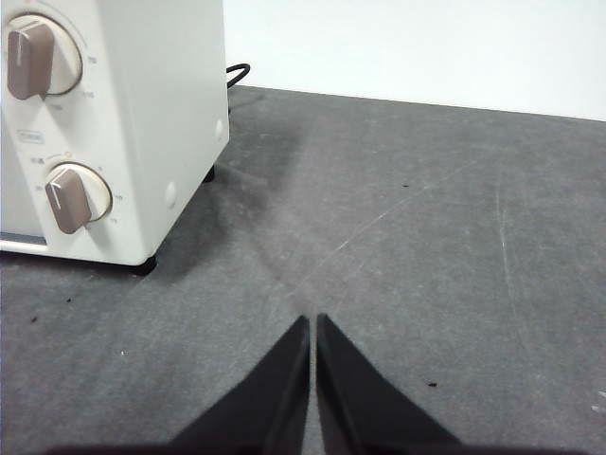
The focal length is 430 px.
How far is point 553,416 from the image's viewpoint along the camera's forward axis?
0.767 ft

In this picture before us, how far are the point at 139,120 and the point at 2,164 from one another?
0.278 ft

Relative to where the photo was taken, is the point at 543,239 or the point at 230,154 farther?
the point at 230,154

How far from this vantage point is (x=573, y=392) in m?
0.248

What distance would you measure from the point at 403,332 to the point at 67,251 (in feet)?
0.720

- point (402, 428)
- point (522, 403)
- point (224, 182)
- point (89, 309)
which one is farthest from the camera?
point (224, 182)

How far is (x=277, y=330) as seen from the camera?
0.271 meters

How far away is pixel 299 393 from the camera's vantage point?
9.6 centimetres

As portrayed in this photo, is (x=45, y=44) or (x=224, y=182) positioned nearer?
(x=45, y=44)

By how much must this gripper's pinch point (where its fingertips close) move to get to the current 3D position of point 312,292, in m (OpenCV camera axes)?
(0.001, 0.017, 0.178)

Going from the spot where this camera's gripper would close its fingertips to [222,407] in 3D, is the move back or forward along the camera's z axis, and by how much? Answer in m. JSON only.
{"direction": "back", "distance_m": 0.047}

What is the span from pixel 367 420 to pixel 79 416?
201 mm

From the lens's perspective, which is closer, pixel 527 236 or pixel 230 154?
pixel 527 236

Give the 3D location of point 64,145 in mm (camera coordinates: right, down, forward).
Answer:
(-130, -43, 227)

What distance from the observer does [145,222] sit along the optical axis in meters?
0.258

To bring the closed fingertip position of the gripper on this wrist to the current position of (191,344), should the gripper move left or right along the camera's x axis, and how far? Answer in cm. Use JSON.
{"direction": "left", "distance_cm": 7.2}

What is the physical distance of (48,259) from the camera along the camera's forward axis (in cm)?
31.0

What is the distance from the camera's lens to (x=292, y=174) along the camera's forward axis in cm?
44.7

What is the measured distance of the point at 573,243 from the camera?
37.8 centimetres

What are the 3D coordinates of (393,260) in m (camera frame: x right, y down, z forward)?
(0.066, 0.027, 0.340)

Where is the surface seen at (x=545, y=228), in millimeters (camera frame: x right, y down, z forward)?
(216, 3, 394)

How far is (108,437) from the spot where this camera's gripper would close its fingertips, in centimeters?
14.8

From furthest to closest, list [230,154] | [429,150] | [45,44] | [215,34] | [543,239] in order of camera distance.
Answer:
[429,150]
[230,154]
[543,239]
[215,34]
[45,44]

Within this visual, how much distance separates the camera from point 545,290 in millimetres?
322

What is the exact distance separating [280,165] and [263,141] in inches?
2.53

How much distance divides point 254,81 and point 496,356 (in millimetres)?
566

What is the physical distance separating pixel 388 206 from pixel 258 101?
0.314m
